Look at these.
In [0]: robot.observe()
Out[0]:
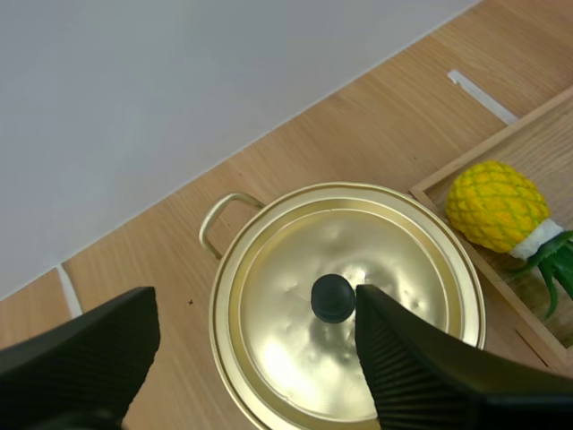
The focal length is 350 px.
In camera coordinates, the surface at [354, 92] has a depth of 37 cm.
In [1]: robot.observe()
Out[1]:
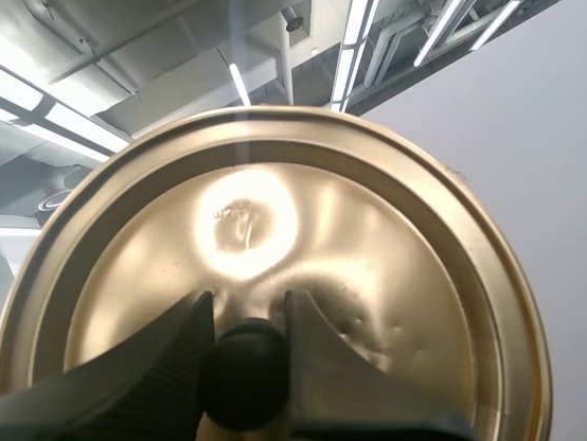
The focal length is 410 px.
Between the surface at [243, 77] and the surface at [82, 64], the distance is 121 cm.
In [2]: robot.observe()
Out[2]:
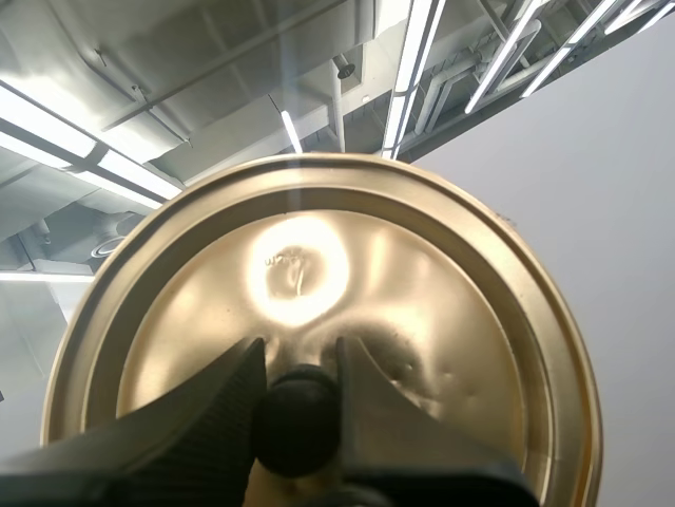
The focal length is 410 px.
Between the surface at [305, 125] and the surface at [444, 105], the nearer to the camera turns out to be the surface at [305, 125].
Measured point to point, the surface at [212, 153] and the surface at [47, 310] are 161 cm apart.
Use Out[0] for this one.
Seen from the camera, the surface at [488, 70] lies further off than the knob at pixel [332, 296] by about 16 cm.
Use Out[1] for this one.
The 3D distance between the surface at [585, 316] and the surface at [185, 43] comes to 235 cm.
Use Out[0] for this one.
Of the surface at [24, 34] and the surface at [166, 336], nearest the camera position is the surface at [24, 34].
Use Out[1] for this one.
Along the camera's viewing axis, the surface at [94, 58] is 214 cm out.
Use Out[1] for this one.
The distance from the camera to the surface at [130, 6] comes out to 194 cm.
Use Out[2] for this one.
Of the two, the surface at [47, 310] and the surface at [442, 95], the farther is the surface at [442, 95].
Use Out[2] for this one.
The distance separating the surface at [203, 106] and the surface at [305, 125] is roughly 97 cm.
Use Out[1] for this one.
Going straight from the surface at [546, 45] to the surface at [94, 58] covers 221 cm.
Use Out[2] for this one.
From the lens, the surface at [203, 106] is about 233 cm away.
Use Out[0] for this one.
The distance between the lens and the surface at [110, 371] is 9 cm.
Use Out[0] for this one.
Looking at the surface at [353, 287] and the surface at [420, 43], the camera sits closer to the surface at [353, 287].
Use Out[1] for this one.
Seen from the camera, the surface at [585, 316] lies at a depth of 45 cm.
